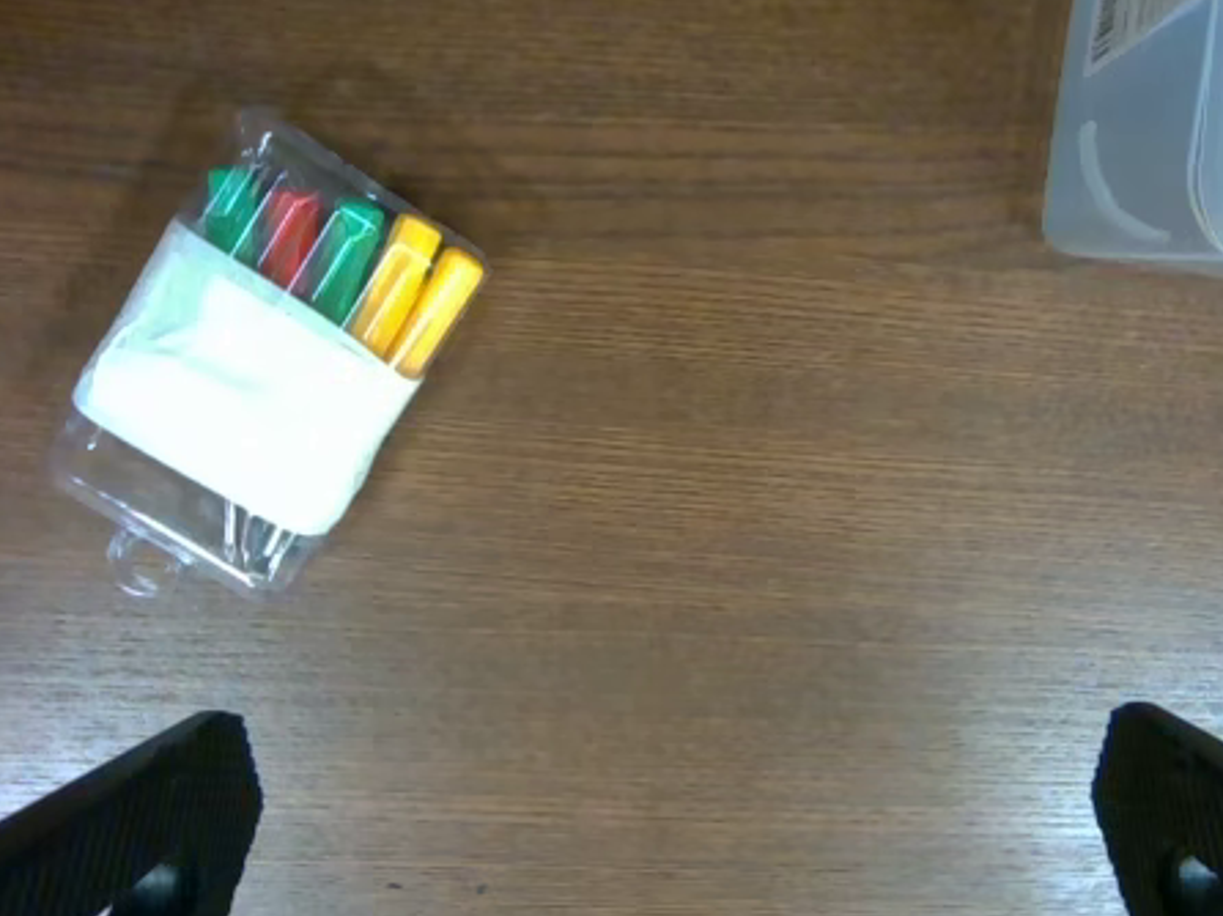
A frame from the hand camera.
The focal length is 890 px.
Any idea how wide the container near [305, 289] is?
6.9 centimeters
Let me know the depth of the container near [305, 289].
22.0 centimeters
